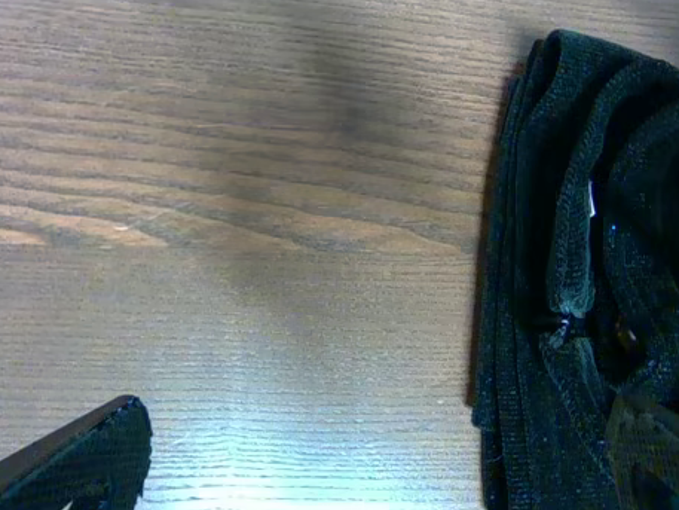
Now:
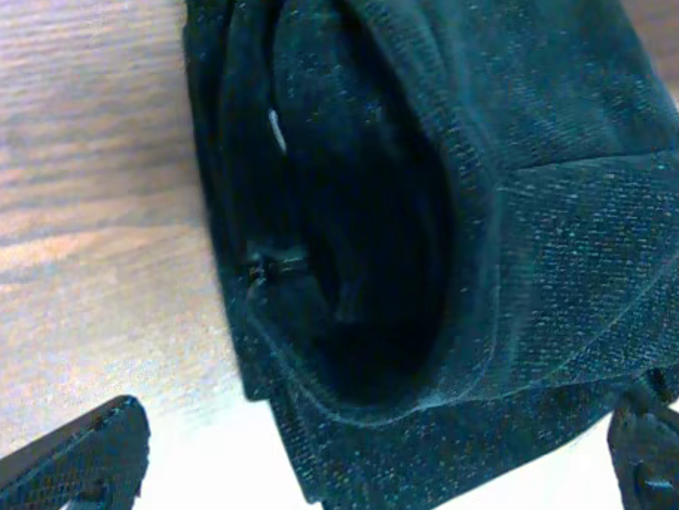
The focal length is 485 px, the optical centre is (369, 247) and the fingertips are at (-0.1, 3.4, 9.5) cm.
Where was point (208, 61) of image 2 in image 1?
[557, 122]
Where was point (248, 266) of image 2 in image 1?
[557, 315]
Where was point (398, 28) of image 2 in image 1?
out of view
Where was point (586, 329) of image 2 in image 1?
out of view
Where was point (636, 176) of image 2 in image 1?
out of view
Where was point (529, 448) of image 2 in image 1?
out of view
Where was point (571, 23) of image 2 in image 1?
out of view
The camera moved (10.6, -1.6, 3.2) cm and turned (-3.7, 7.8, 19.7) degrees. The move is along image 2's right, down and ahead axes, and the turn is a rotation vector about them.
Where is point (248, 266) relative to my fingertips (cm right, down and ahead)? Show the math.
In image 1: (557, 315)
Lens distortion: small
With the camera's turn undone = (557, 315) rotated by (3.7, -7.8, -19.7) degrees = (491, 228)
Disparity in x = 491 - 248 = 243 px
Pixels from centre = 491 - 369 = 122 px
Depth = (focal length × move right - pixels from centre × move ahead) / disparity = (485 × 10.6 - 122 × 3.2) / 243 = (5141 - 390.4) / 243 = 4750.6 / 243 = 19.5 cm
Right of the camera = (x - centre x) × depth / focal length = (248 - 369) × 19.5 / 485 = -4.9 cm
Down from the camera = (y - centre y) × depth / focal length = (266 - 247) × 19.5 / 485 = 0.8 cm
Offset = (right, down, depth) - fingertips = (-4.9, 0.8, 19.5) - (-0.1, 3.4, 9.5) = (-4.8, -2.6, 10.0) cm
Between the fingers? no
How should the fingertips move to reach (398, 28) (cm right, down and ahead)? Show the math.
In image 1: out of view, so can't triangulate
Depth ≈ 17.1 cm
Right of the camera = (x - centre x) × depth / focal length = (398 - 369) × 17.1 / 485 = 1.0 cm
Down from the camera = (y - centre y) × depth / focal length = (28 - 247) × 17.1 / 485 = -7.7 cm
Offset = (right, down, depth) - fingertips = (1.0, -7.7, 17.1) - (-0.1, 3.4, 9.5) = (1.1, -11.1, 7.6) cm
Between the fingers? no
